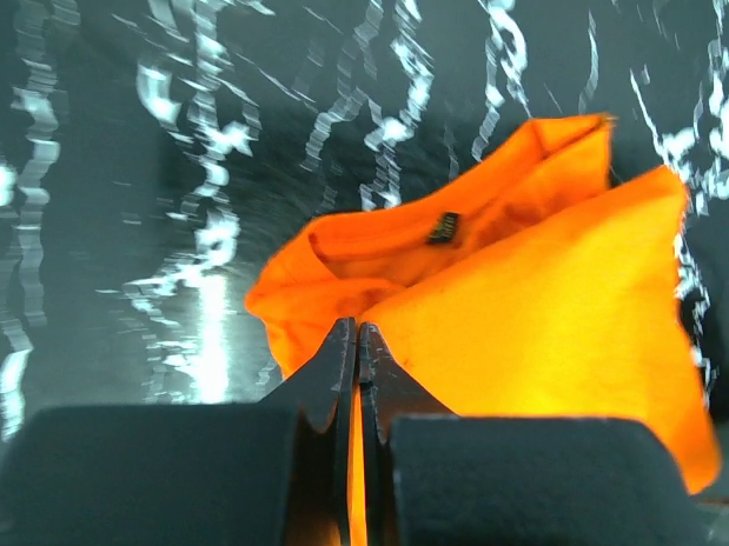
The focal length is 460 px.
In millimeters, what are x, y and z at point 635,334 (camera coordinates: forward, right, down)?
(247, 147, 34)

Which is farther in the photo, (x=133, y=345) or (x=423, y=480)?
(x=133, y=345)

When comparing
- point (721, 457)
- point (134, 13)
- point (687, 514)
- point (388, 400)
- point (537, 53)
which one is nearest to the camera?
point (687, 514)

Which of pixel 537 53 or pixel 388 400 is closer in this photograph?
pixel 388 400

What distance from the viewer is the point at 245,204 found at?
234mm

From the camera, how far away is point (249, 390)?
9.69 inches

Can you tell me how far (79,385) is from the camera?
0.235 meters

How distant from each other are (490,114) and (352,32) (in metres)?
0.083

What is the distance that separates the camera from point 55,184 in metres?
0.222

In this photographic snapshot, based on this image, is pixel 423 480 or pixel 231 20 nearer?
pixel 423 480

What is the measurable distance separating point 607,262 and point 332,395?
0.185m

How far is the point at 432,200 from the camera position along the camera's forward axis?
23.9cm

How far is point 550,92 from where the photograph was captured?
24.6 cm

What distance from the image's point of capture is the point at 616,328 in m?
0.242

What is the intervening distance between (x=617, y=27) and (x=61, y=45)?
282mm

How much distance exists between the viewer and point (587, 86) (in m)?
0.248

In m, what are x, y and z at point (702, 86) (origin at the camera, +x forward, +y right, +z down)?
(0.256, 0.190, -0.105)

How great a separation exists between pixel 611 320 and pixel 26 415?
1.011 ft

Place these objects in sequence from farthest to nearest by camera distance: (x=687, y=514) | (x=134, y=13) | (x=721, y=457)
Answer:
(x=721, y=457) > (x=134, y=13) > (x=687, y=514)

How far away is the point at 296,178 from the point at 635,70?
195 millimetres

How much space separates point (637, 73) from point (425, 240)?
0.495ft

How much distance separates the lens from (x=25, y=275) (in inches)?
8.89

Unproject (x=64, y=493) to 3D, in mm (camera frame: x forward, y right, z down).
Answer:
(30, -20, 14)
